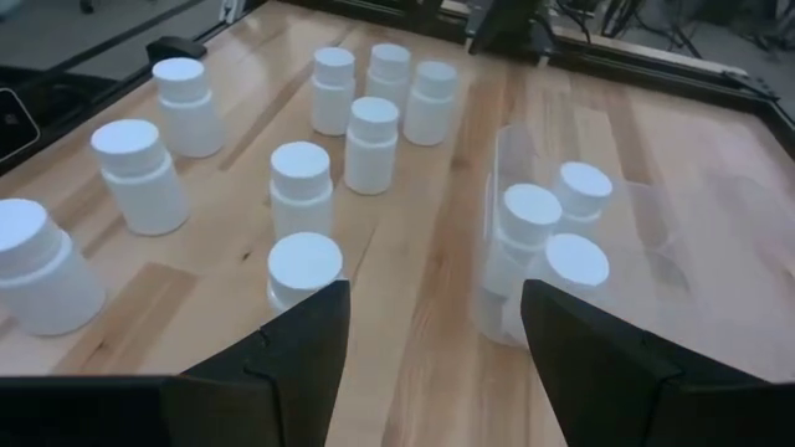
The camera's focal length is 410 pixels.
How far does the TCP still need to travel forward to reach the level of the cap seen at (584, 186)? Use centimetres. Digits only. 15.8
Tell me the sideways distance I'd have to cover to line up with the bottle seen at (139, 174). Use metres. left 0.167
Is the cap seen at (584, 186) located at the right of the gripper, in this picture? yep
